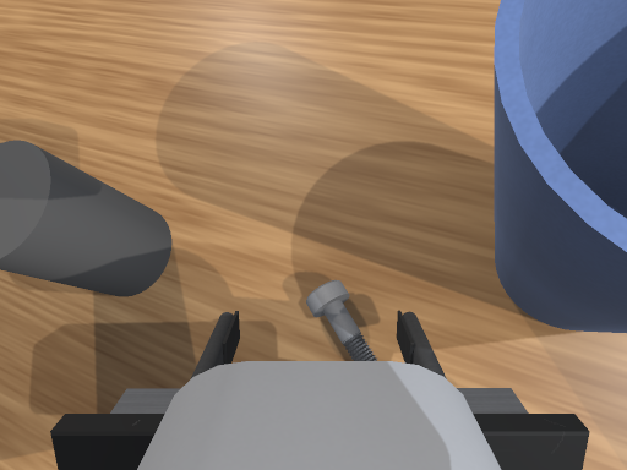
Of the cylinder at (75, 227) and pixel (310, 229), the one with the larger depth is pixel (310, 229).
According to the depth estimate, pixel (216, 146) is 20.6 cm from the camera.
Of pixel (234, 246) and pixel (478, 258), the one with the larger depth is pixel (234, 246).
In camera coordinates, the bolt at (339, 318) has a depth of 15.6 cm.
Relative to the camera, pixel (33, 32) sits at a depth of 26.8 cm.
